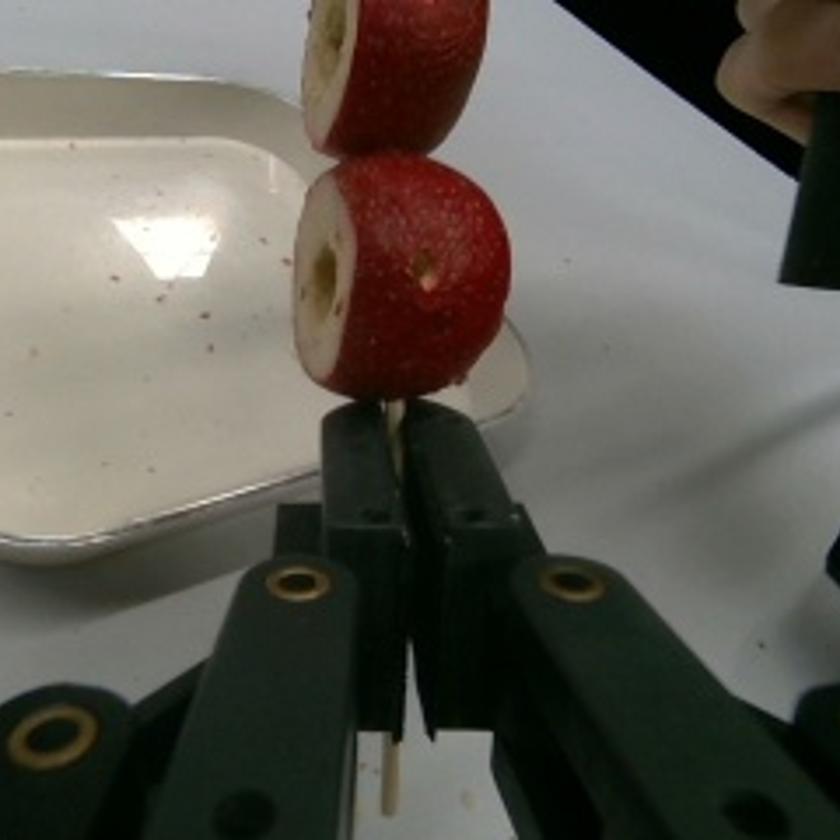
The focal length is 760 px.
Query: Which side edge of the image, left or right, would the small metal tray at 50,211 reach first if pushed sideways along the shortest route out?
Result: left
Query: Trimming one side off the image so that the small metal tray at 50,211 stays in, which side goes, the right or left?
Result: right
